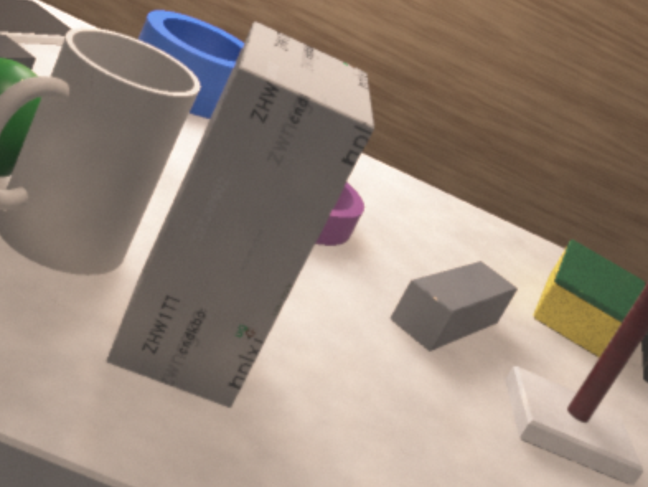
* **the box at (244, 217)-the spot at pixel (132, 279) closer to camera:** box at (244, 217)
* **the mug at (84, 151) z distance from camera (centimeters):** 47.4
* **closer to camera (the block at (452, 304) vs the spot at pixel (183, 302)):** spot at pixel (183, 302)
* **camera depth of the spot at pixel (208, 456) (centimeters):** 43.2
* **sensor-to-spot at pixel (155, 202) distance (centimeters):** 61.7
